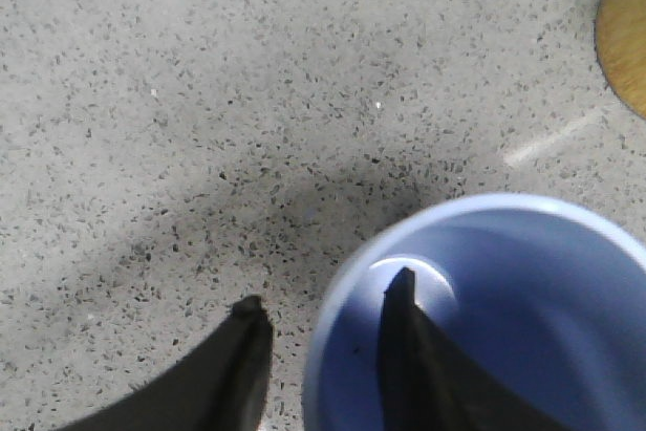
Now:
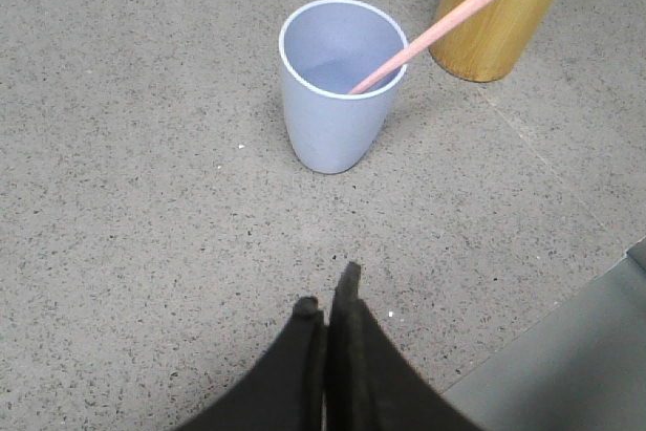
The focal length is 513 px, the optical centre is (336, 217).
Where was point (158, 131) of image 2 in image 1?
[59, 311]
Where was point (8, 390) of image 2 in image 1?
out of view
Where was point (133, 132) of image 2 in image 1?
[10, 319]
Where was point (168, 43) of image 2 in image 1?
[54, 81]
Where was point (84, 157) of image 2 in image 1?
out of view
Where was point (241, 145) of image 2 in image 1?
hidden
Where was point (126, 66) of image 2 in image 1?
out of view
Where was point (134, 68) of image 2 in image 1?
out of view
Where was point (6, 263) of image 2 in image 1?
out of view
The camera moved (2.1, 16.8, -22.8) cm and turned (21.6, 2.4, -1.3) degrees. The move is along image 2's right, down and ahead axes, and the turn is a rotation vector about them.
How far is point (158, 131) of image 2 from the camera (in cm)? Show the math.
Match in image 1: (59, 311)
Lens distortion: small
Without the rotation = (59, 311) rotated by (-21.6, -2.4, 1.3) degrees = (-22, 535)
Parallax in y = 535 - 131 = 404 px
Pixels from centre = 535 - 217 = 318 px
Depth = (focal length · move down - pixels from centre · move ahead) / parallax = (513 · 16.8 - 318 · (-22.8)) / 404 = (8618.4 - (-7250.4)) / 404 = 15868.8 / 404 = 39.3 cm
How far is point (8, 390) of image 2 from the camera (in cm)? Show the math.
Match in image 1: out of view, so can't triangulate
Estimated depth ≈ 30.2 cm
